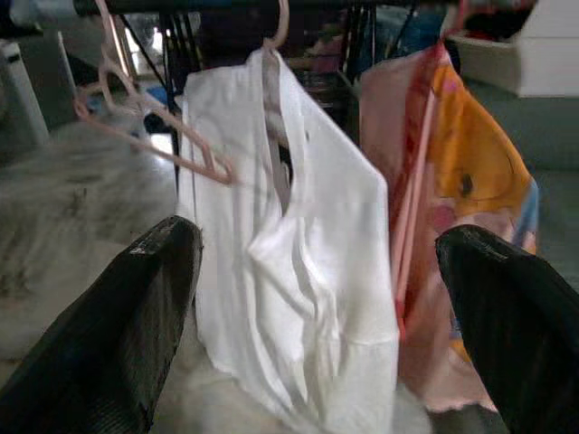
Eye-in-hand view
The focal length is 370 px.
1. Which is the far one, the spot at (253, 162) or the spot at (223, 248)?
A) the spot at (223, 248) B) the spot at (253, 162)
A
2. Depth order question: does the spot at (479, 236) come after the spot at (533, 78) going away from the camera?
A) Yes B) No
B
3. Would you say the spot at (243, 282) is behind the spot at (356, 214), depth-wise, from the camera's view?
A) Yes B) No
A
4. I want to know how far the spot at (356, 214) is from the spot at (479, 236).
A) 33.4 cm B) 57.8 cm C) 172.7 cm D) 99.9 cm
A
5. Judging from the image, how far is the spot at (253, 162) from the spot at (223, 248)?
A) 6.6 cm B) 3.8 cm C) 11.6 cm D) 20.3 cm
D
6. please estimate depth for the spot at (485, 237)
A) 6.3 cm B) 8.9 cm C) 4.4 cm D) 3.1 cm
B
